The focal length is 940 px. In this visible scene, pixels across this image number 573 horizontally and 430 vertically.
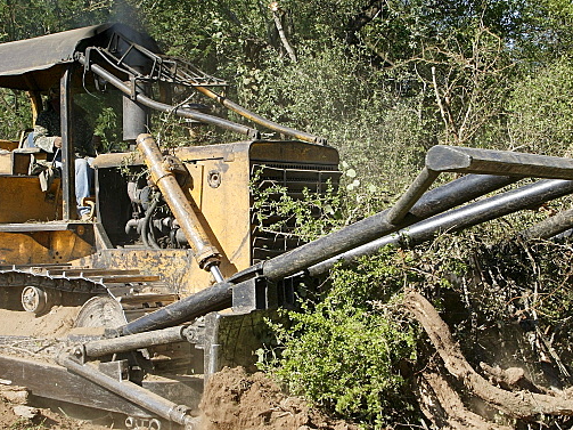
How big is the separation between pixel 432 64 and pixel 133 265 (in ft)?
30.9

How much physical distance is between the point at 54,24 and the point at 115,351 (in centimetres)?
1212

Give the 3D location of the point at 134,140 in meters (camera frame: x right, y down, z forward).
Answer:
(-1.36, -0.66, 8.45)

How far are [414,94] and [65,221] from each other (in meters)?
9.15

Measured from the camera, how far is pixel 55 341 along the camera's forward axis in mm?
7409

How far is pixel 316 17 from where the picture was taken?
55.8ft

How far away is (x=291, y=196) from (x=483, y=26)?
33.1 ft

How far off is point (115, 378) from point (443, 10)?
1213 centimetres

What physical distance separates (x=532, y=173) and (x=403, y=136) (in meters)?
10.6

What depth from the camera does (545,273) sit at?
6490mm

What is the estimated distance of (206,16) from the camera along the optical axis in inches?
671

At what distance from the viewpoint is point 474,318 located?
636cm

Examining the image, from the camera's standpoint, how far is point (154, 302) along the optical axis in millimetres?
7251

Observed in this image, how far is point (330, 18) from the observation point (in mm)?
17000

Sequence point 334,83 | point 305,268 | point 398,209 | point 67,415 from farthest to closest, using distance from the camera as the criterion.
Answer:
point 334,83 > point 67,415 > point 305,268 > point 398,209

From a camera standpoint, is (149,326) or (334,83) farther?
(334,83)

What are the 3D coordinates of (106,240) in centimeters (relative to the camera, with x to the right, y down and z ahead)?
(-159, 22, 827)

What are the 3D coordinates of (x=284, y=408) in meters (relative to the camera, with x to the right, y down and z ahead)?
(-0.01, 1.22, 5.88)

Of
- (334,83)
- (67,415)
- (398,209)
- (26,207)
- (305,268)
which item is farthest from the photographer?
(334,83)

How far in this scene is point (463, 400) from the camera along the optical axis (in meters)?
5.99

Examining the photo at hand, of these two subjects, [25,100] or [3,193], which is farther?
[25,100]

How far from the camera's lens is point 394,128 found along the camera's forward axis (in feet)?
49.3

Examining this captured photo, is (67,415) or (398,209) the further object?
(67,415)
